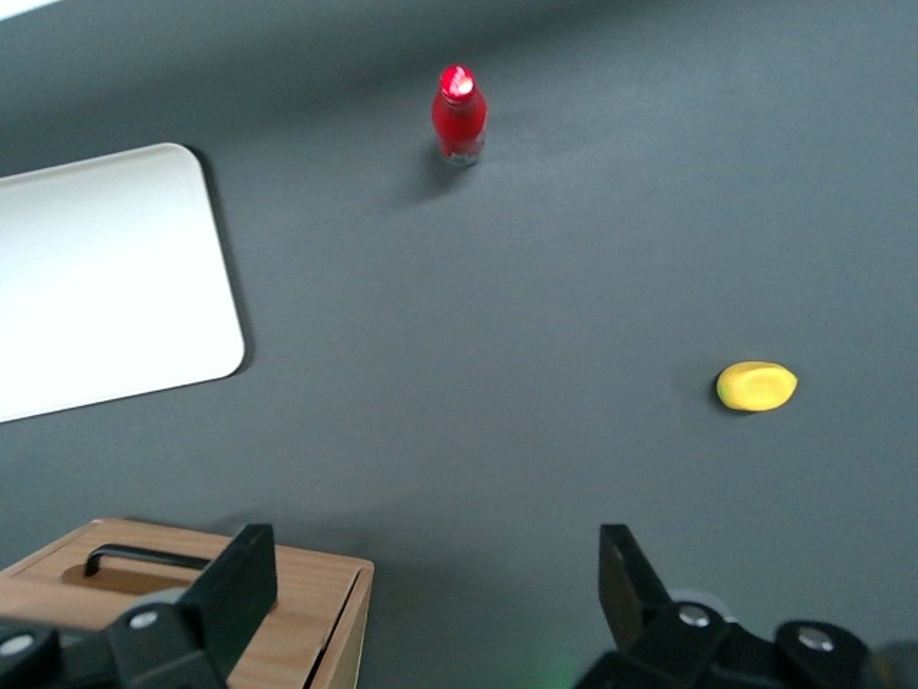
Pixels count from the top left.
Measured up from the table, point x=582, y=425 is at 0.0 cm.
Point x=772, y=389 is 6.3 cm above the table.
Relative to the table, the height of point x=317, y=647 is 20.1 cm.
